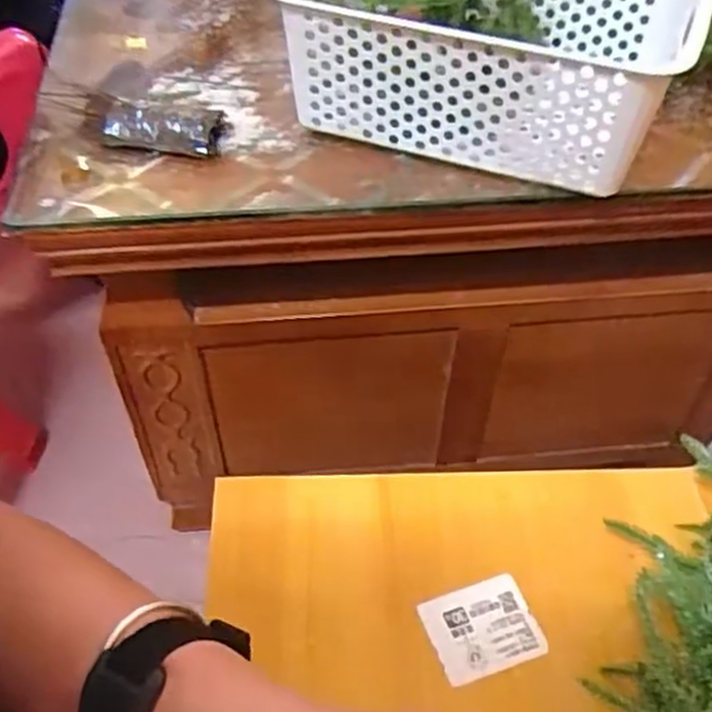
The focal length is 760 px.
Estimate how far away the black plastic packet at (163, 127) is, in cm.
62.7
